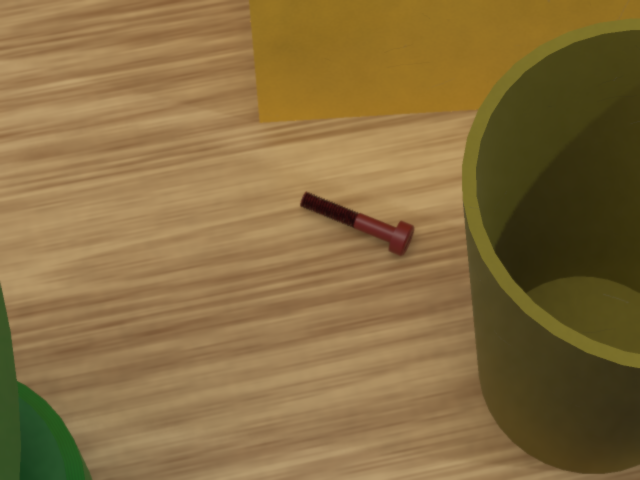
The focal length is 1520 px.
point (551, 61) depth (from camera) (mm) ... 336
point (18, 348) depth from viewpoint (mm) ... 420
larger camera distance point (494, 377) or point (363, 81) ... point (363, 81)
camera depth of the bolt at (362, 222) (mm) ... 428
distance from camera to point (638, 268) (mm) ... 413
